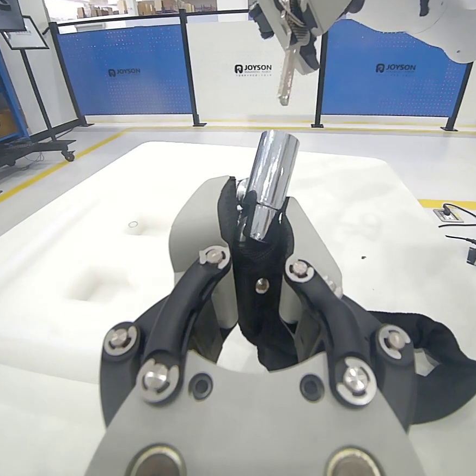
width (the chrome cylinder seen at (275,159)):
0.02 m
the chrome cylinder seen at (275,159) estimated length:
0.05 m
depth reading for the chrome cylinder seen at (275,159):
0.12 m
